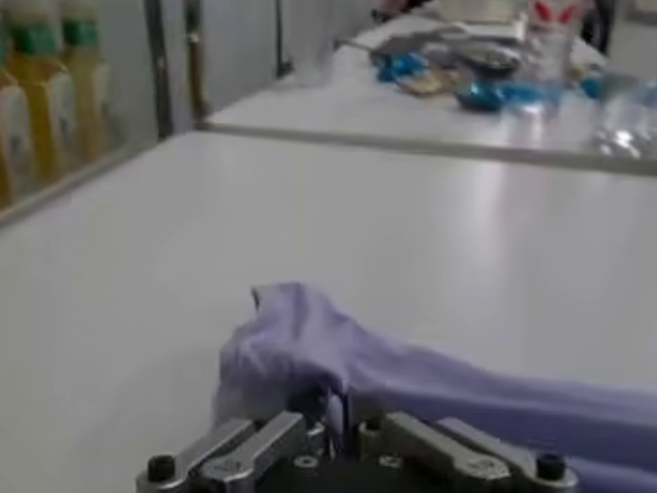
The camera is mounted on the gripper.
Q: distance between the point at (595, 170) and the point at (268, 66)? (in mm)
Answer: 2513
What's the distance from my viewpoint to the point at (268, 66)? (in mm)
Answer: 2907
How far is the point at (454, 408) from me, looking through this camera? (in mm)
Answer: 252
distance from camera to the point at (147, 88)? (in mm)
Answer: 799
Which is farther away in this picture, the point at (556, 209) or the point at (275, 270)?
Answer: point at (556, 209)
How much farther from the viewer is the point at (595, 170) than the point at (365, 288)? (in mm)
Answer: 253
